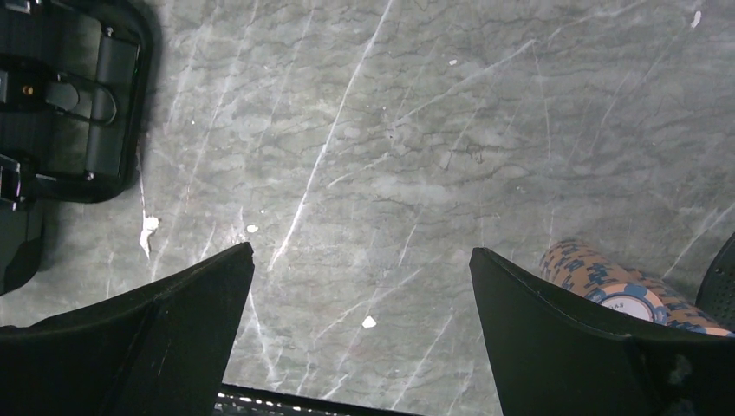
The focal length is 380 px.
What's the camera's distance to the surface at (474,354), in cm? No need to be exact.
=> 26
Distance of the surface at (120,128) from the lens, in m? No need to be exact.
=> 0.25
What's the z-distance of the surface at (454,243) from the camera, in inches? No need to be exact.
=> 10
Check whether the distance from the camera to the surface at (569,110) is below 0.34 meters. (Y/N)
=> Y
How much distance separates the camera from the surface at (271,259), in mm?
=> 269
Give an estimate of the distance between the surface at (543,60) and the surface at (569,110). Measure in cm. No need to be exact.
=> 3
